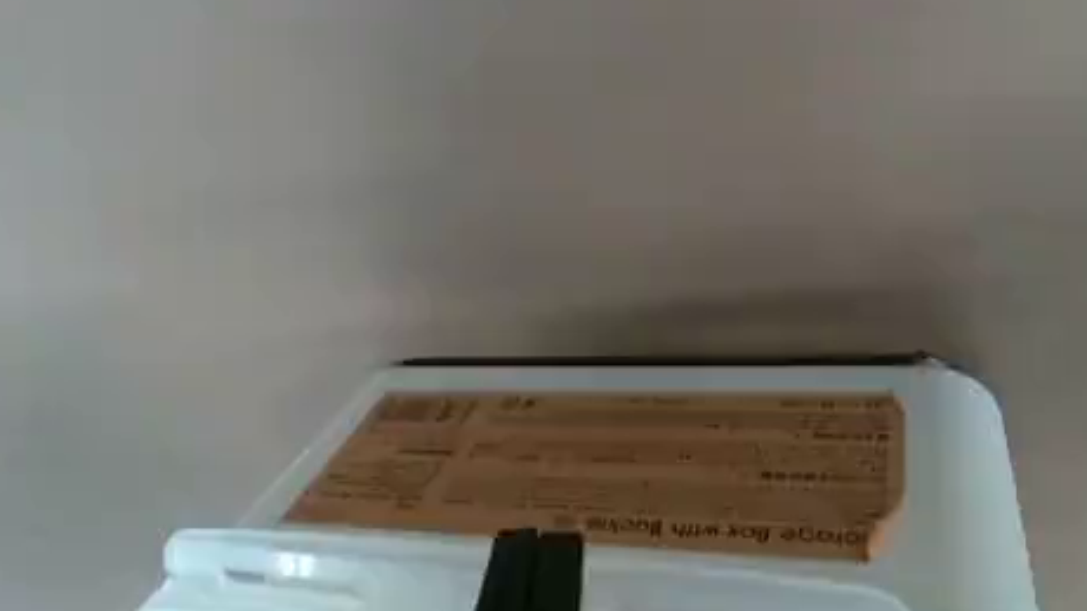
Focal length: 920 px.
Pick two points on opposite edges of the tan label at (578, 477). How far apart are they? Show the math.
Actual size ≈ 15.7 cm
Opposite edges: (317, 477), (901, 477)
Size in the image = 901 - 317 = 584 px
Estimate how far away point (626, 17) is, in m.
0.23
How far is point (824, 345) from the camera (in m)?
0.26
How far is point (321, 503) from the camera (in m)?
0.24
